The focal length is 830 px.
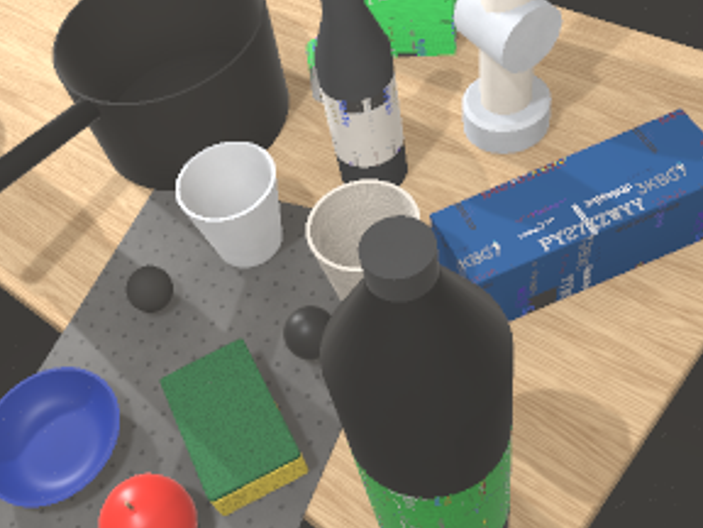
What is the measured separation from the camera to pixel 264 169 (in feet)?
2.278

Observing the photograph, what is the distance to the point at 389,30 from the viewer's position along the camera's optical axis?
0.814 metres

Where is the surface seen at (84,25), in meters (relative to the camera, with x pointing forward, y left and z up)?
(0.795, 0.258, 0.229)

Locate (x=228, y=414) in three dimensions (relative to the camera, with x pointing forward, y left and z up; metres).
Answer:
(0.598, 0.090, -0.110)

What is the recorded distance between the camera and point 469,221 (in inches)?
24.52

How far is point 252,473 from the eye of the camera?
1.868ft

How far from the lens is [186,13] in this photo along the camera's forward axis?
2.792 ft

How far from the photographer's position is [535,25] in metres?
0.649

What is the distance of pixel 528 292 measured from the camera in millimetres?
627

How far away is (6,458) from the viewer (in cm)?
63.4
